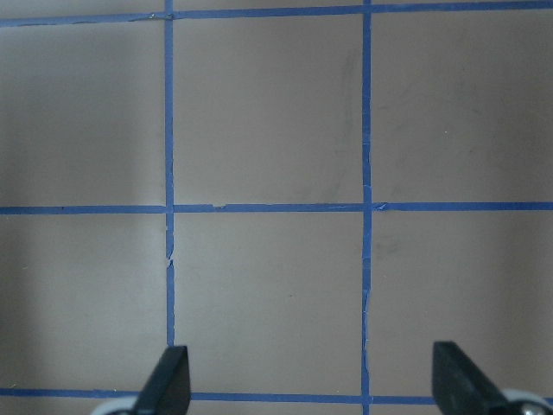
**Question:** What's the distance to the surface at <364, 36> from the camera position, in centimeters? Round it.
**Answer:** Approximately 49cm.

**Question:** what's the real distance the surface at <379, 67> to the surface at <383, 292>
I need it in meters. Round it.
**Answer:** Roughly 0.27m in a straight line.

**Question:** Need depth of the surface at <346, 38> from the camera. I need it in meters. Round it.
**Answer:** The surface at <346, 38> sits about 0.49m away.

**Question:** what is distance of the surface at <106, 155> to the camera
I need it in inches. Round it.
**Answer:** 20in.

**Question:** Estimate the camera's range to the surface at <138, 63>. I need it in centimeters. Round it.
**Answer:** Maybe 50cm.

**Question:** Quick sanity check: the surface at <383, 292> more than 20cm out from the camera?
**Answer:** Yes

